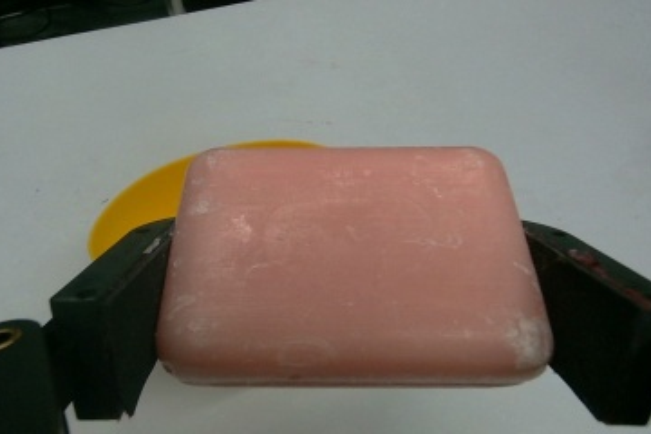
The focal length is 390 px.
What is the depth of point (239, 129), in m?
0.280
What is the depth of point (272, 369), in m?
0.070
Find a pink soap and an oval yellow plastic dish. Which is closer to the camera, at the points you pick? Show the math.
Pink soap: at (349, 281), depth ≈ 7.4 cm
Oval yellow plastic dish: at (145, 203), depth ≈ 18.6 cm
Depths: 7.4 < 18.6
Answer: pink soap
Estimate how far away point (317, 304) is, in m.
0.072
